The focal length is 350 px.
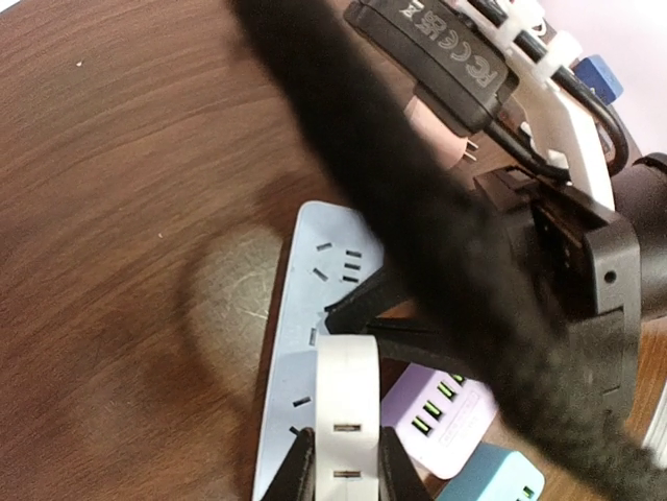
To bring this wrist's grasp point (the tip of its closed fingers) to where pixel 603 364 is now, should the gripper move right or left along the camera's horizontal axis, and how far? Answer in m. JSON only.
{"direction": "right", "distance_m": 0.066}

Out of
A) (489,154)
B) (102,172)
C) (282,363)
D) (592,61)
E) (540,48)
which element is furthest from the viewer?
(592,61)

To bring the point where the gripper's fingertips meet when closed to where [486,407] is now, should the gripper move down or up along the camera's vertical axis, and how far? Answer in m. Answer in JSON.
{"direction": "down", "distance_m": 0.025}

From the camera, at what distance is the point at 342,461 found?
0.255ft

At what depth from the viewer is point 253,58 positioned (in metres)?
0.21

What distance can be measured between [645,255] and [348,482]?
0.337ft

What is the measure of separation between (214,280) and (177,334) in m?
0.03

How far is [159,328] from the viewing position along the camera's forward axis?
0.15 m

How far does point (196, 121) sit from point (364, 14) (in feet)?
0.47

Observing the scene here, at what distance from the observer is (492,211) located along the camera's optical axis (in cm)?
9.4

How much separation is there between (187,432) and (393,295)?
0.398 ft

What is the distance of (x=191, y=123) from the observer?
0.19 metres

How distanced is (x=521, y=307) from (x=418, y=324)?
52mm

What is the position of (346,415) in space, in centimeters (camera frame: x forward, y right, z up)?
(8.2, 0.1, -3.9)

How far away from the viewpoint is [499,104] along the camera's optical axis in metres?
0.08

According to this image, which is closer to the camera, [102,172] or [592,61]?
[102,172]

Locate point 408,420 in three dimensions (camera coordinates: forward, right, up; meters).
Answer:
(0.151, 0.031, -0.075)

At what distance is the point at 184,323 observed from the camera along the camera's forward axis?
16.0 cm

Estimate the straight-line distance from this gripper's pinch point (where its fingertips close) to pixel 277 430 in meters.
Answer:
0.05

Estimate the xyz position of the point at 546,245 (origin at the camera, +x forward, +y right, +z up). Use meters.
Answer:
(0.091, 0.060, 0.004)

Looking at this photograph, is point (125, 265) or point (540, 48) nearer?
point (540, 48)

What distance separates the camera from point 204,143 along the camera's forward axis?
18.6 cm

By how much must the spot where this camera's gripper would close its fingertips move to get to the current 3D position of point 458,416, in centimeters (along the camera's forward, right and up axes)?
(6.7, 5.8, -2.6)

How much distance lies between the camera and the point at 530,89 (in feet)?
0.28

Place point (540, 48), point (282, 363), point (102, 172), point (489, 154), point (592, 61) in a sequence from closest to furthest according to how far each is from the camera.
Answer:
point (540, 48) → point (282, 363) → point (102, 172) → point (489, 154) → point (592, 61)

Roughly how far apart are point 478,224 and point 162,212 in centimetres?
15.5

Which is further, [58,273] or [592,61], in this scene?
[592,61]
